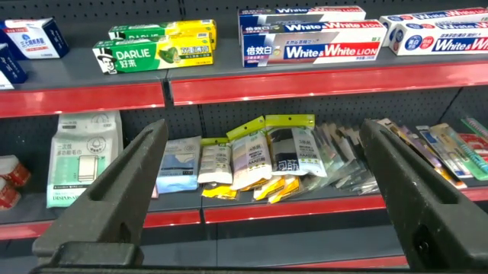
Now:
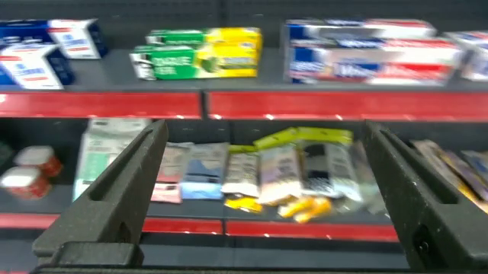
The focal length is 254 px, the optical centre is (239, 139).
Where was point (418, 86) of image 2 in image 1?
[358, 63]
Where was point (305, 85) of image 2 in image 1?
[259, 68]
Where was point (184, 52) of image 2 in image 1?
[145, 44]
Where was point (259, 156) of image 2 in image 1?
[231, 146]
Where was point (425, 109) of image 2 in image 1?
[365, 82]
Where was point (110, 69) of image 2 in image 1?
[71, 66]
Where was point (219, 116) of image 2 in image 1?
[184, 103]
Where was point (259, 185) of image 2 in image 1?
[233, 172]
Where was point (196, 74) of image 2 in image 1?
[157, 65]
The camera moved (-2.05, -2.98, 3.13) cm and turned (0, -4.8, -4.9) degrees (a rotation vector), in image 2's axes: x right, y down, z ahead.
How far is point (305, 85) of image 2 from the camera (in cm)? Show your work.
Match in image 1: (259, 68)
Lens distortion: small
Corrected for the turn = (259, 68) rotated by (0, 4.8, 4.9) degrees = (287, 70)
Disparity in x = 287 - 305 = -18 px
Pixels from centre = 287 - 239 = 48 px
Depth = (focal length * move right - pixels from centre * move ahead) / disparity = (254 * (-2.05) - 48 * 3.13) / (-18) = (-520.7 - 150.24) / (-18) = -670.94 / (-18) = 37.3 cm
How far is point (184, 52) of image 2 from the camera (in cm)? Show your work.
Match in image 1: (145, 44)
Lens distortion: small
Corrected for the turn = (145, 44) rotated by (0, 4.8, 4.9) degrees = (177, 40)
Disparity in y = 40 - 52 = -12 px
Pixels from centre = 40 - 139 = -99 px
Depth = (focal length * move down - pixels from centre * move ahead) / disparity = (254 * (-2.98) - (-99) * 3.13) / (-12) = (-756.92 - (-309.87)) / (-12) = -447.05 / (-12) = 37.3 cm
